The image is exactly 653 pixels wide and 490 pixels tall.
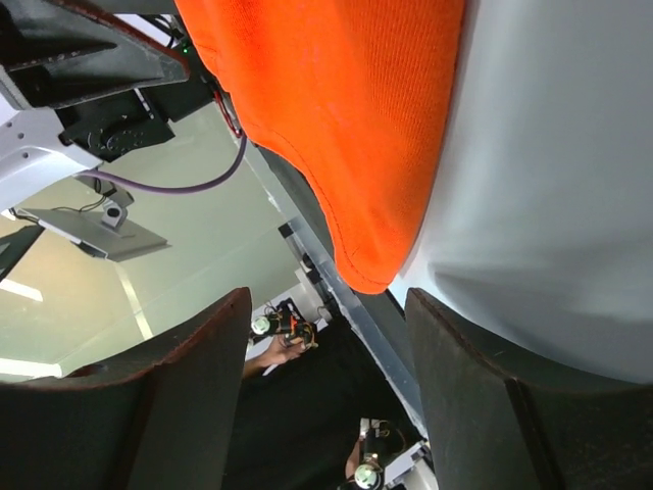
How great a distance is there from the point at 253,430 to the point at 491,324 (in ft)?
3.284

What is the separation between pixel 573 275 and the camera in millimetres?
76

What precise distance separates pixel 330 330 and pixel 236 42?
0.959m

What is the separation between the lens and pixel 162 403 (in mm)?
73

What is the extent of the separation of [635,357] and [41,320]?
1976 mm

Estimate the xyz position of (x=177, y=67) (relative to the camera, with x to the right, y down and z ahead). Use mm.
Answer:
(-84, -98, 215)

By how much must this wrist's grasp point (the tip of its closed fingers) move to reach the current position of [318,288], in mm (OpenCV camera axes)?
(-26, 72, 727)

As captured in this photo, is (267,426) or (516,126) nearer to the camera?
(516,126)

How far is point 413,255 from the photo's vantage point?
0.165 metres

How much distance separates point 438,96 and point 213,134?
5.215 ft

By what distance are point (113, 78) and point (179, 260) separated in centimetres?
154.0

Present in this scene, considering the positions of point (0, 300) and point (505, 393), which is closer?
point (505, 393)

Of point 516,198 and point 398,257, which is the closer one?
point 516,198

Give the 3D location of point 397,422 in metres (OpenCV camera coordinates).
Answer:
(0.156, 0.410, 0.934)

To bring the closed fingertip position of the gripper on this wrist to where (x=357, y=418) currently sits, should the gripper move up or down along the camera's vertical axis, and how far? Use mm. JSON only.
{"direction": "down", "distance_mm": 391}

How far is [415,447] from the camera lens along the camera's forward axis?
3.087 ft

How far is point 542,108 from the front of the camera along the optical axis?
61 millimetres

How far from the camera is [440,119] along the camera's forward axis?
3.45 inches

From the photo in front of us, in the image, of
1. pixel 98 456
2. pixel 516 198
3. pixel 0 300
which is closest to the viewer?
pixel 98 456

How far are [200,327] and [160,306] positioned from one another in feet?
5.924

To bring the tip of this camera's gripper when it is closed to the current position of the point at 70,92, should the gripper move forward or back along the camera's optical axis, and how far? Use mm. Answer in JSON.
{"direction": "forward", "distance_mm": 65}

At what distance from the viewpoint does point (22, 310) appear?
1.550 metres

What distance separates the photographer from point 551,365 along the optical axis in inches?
3.02

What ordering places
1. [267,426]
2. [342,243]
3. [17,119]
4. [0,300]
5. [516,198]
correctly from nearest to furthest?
[516,198]
[342,243]
[17,119]
[267,426]
[0,300]

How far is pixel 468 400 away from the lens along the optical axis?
8.3 cm

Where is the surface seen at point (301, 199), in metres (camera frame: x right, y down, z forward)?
(-0.027, -0.043, 0.359)

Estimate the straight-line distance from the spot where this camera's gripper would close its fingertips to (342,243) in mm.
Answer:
49
